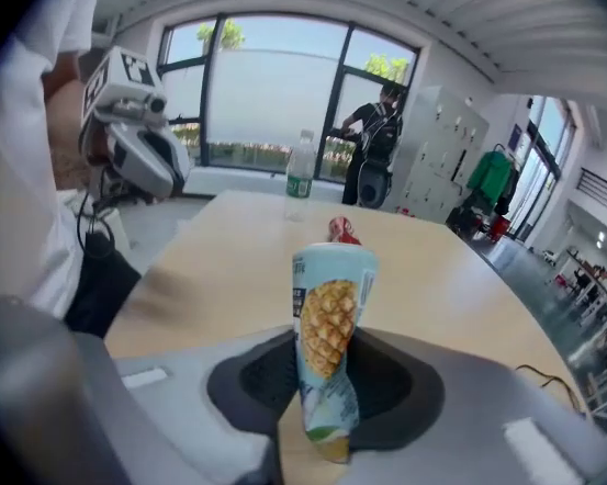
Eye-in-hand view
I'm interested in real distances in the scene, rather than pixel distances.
Going straight from point column 220, row 143 to point column 464, row 167 covers 310.0 cm.
The photo places point column 198, row 235 at a depth of 36.2 cm.
Point column 324, row 91 lies at a distance from point column 182, row 172 of about 230.6 cm.
Relative to the camera, point column 182, row 172 sits at a depth of 14.1 cm.
By my estimate, point column 220, row 143 is 202.2 cm from the camera.
Of point column 316, row 296 and point column 292, row 188, the one farther from the camera is point column 292, row 188.
Measured from the camera, point column 324, row 91 is 160.5 cm away.
